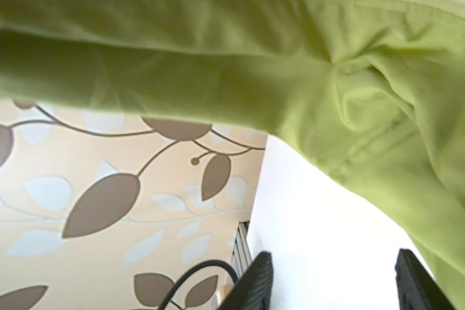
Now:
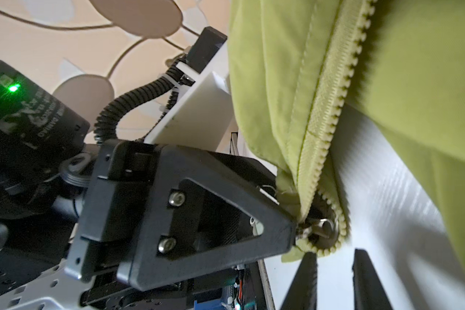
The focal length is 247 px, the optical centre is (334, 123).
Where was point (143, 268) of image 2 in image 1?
out of view
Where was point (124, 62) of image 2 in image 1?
[155, 161]
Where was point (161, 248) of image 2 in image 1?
out of view
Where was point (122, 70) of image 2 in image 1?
[152, 168]
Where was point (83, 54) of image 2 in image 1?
[122, 155]
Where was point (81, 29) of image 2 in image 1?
[126, 136]
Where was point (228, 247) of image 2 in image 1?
moved
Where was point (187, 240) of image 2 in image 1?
out of view
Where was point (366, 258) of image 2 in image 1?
moved
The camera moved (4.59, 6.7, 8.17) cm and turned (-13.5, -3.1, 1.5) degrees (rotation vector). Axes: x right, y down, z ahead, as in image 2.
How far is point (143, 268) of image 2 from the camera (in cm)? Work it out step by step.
Same point in image 1: out of view, so can't triangulate
Depth by eye ≈ 12.8 cm
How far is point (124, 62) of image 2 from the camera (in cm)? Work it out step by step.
Same point in image 1: (155, 161)
Lens distortion: small
With the camera's turn undone = (155, 161) rotated by (13.5, 3.1, -1.5) degrees = (177, 106)
Shift in x = 177 - 124 = 53 px
Pixels from centre = 177 - 334 = -157 px
Depth = (focal length × move right - pixels from centre × move ahead) / shift = (247 × 4.59 - (-157) × 8.17) / 53 = (1133.73 - (-1282.69)) / 53 = 2416.42 / 53 = 45.6 cm
